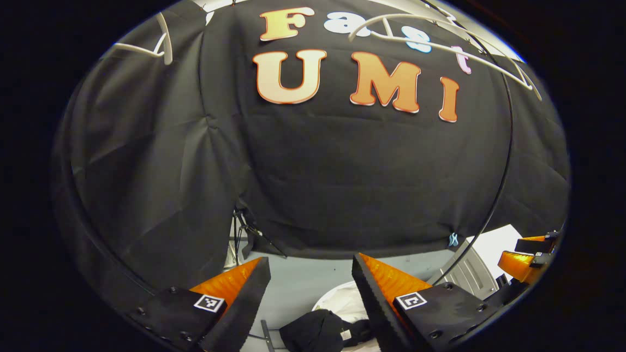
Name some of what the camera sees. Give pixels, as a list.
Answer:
- white laundry hamper (341, 305)
- bare white hanger (441, 45)

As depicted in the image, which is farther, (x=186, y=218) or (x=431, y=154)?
(x=431, y=154)

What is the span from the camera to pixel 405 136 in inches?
28.40

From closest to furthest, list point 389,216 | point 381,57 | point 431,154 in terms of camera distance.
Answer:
point 381,57 < point 431,154 < point 389,216

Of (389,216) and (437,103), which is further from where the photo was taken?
(389,216)

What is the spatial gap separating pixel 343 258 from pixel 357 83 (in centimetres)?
111.6

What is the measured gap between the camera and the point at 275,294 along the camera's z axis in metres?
0.740

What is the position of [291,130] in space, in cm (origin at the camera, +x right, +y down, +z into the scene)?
(-9.8, -23.7, 76.5)

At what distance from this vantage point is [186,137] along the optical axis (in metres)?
0.614

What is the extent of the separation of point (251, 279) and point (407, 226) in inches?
42.94

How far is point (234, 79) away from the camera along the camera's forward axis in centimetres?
65.2

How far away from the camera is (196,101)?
62.4 cm

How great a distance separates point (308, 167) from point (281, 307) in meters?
0.870

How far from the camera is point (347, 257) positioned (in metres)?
0.990

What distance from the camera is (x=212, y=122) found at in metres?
0.722

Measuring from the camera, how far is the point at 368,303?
8.0 cm

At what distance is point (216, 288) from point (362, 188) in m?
0.826

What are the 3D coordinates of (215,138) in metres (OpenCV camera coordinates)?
(-0.479, -0.213, 0.753)
